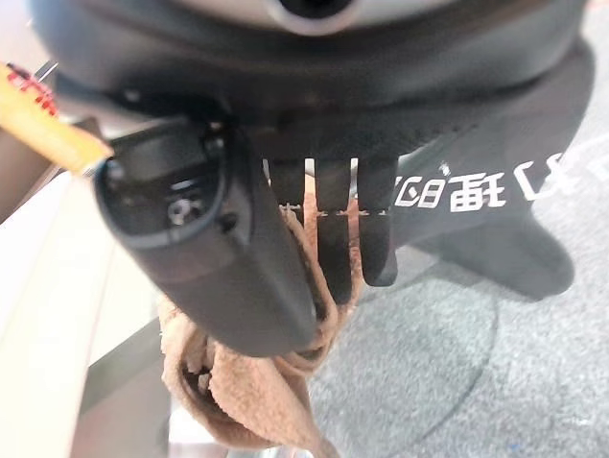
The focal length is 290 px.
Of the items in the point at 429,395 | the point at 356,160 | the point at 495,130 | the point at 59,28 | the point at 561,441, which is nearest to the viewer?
the point at 59,28

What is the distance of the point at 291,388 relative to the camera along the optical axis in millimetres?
111

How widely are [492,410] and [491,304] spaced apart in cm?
15.4

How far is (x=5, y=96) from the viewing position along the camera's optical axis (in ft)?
1.18

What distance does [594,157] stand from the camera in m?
0.49

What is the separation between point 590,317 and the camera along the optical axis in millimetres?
396

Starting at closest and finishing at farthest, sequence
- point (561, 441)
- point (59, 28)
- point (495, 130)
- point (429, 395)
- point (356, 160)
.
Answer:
1. point (59, 28)
2. point (356, 160)
3. point (495, 130)
4. point (561, 441)
5. point (429, 395)

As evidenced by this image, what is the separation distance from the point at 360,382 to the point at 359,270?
0.44 meters

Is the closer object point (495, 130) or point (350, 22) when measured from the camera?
point (350, 22)

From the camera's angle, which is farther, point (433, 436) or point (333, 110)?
point (433, 436)

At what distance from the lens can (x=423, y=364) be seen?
0.47 meters

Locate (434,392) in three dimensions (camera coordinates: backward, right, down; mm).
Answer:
(-434, 198, 248)

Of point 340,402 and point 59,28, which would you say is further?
point 340,402

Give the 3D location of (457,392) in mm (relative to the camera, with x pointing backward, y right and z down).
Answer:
(-423, 227, 241)

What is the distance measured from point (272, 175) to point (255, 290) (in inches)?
2.10

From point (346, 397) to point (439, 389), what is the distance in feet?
0.48

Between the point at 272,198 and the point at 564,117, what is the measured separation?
0.14m

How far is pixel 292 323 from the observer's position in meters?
0.08

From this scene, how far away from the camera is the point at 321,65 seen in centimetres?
4.8

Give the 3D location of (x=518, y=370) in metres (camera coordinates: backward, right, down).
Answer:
(-0.404, 0.303, 0.200)

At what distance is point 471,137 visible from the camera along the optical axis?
0.13 metres

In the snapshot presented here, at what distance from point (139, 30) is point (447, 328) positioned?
54.5cm

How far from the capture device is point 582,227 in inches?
17.91
